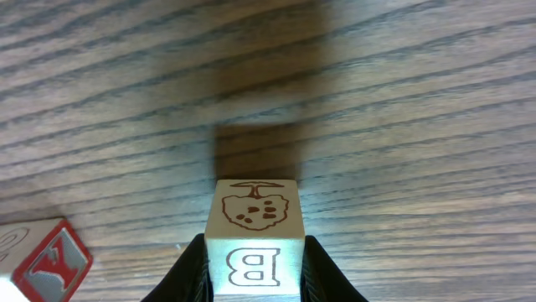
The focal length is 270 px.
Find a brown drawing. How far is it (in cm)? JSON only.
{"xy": [254, 210], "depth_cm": 8.9}
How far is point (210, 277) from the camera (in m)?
0.07
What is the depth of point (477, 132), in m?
0.10
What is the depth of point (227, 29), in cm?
8.1
